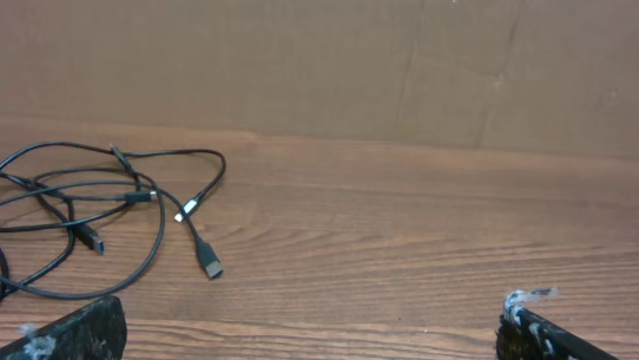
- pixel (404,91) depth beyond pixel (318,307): 0.279 m
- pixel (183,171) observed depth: 0.483 m
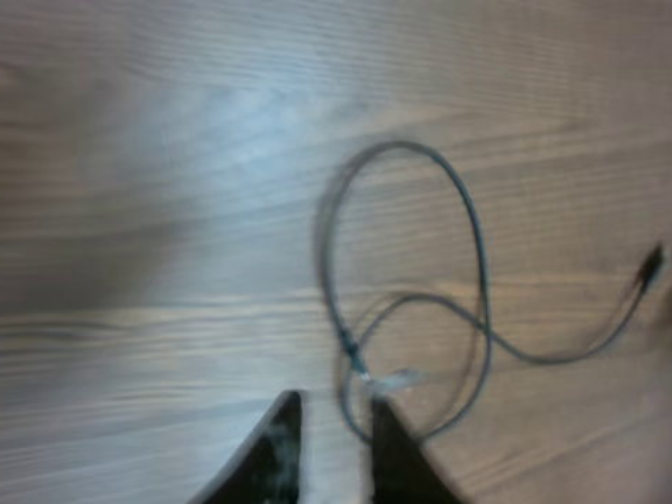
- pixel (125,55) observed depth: 0.229 m
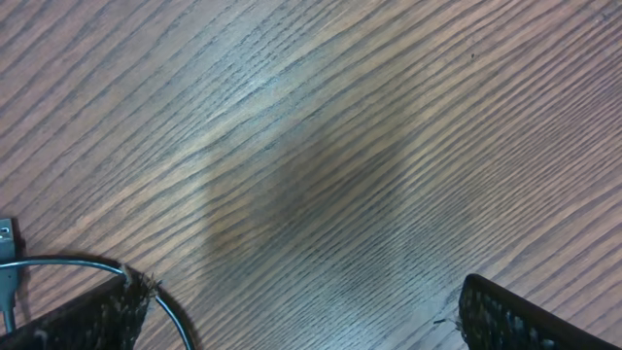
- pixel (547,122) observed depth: 0.180 m
